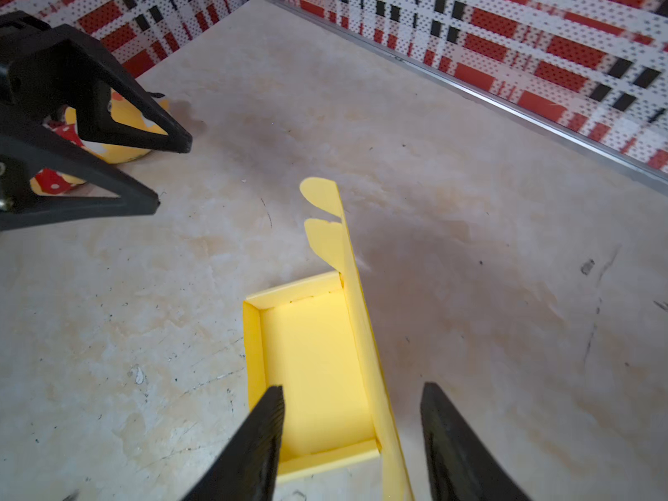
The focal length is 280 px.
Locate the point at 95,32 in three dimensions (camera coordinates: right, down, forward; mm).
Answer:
(-406, -349, 497)

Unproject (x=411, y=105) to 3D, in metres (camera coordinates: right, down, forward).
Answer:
(0.122, -0.212, 0.427)

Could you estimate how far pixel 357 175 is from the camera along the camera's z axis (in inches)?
15.16

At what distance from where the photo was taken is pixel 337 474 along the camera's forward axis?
10.24 inches

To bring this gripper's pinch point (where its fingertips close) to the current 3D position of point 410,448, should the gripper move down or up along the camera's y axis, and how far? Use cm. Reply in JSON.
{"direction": "down", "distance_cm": 12.3}

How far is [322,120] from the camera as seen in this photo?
1.420ft

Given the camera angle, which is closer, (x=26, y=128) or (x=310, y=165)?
(x=26, y=128)

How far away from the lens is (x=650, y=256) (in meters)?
0.300

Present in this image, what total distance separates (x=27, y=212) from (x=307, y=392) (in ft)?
0.796

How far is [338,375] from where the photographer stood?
290 millimetres

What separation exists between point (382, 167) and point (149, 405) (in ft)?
1.224

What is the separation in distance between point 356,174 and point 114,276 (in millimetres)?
331

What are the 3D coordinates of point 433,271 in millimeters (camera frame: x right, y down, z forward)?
(116, 23, 322)

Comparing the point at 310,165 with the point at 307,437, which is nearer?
the point at 307,437

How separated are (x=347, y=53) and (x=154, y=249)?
1.406ft

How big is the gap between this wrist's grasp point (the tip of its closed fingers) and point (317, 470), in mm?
190

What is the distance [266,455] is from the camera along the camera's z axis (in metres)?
0.078

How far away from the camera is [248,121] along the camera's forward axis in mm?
447

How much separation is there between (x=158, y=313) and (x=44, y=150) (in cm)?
24.0

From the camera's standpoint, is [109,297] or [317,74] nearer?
[109,297]

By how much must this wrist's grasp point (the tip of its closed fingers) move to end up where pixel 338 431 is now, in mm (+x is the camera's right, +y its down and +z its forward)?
(1, 113, 177)

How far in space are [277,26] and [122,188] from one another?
52.9 cm

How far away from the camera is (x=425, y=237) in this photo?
0.339 meters

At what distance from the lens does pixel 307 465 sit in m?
0.245

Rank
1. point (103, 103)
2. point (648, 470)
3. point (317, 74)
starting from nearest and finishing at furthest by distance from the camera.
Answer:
point (103, 103) < point (648, 470) < point (317, 74)

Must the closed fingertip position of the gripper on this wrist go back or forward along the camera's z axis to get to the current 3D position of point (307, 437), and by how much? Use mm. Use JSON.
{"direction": "forward", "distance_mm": 178}

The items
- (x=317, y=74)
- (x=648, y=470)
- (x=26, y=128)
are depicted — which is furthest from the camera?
(x=317, y=74)
